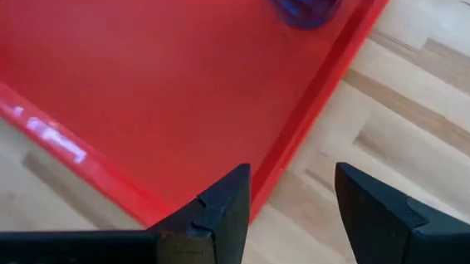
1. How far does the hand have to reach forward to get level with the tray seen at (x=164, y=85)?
That'd be 18.0 centimeters.
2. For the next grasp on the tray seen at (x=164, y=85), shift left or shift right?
It's left for the tray seen at (x=164, y=85).
